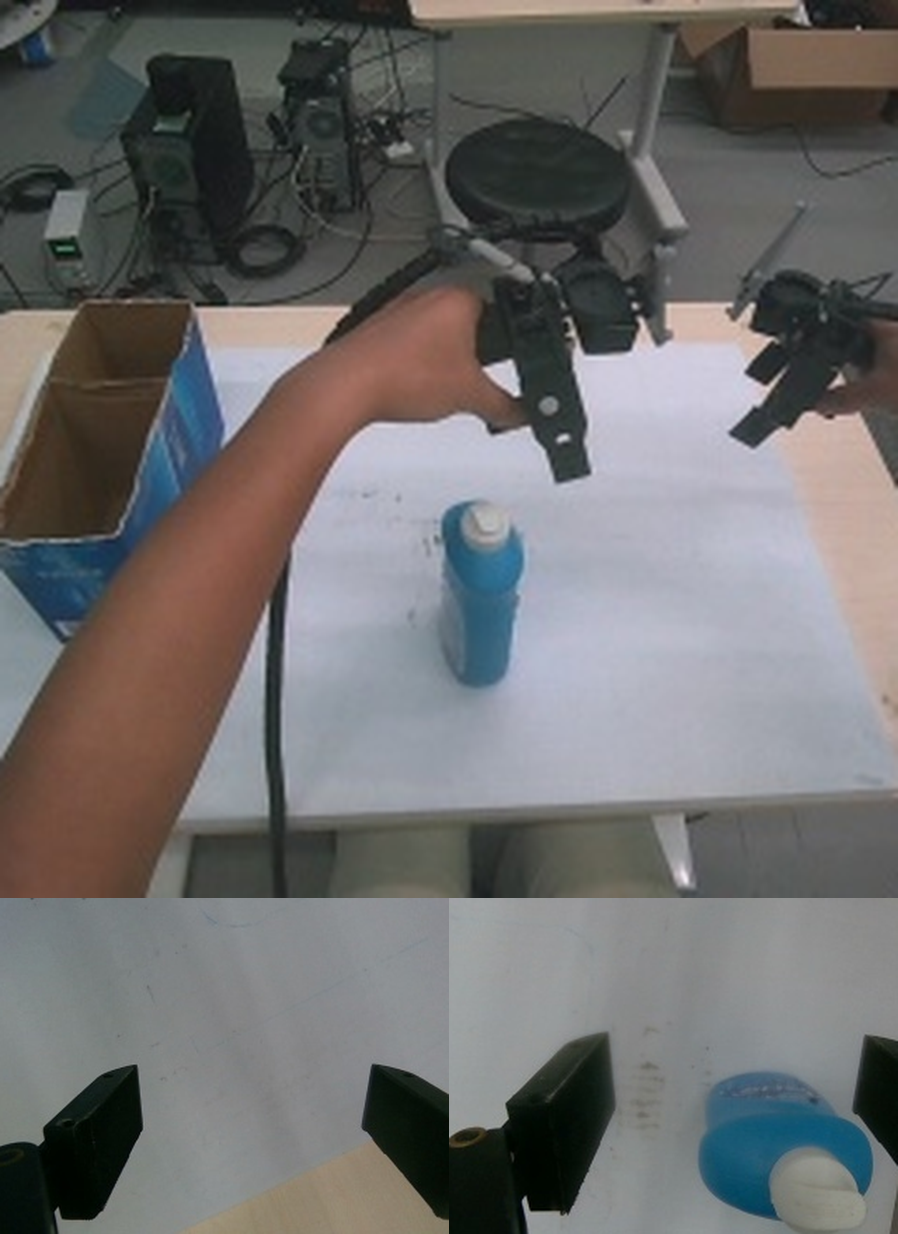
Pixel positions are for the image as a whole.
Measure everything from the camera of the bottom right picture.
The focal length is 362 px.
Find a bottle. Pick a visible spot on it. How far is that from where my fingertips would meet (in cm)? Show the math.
Where the fingertips would meet: at (729, 1068), depth ≈ 11.4 cm
Bottle: at (777, 1133), depth ≈ 16.3 cm
Ahead = object depth − fingertip depth = 16.3 − 11.4 = 4.9 cm
Right of the fingertips ≈ 2.6 cm
Down from the fingertips ≈ 3.2 cm
Total distance = √(ahead² + right² + down²) = √(4.9² + 2.6² + 3.2²) = 6.4 cm
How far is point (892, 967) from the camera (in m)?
0.315
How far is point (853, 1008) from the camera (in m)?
0.319
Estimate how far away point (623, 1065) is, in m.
0.334
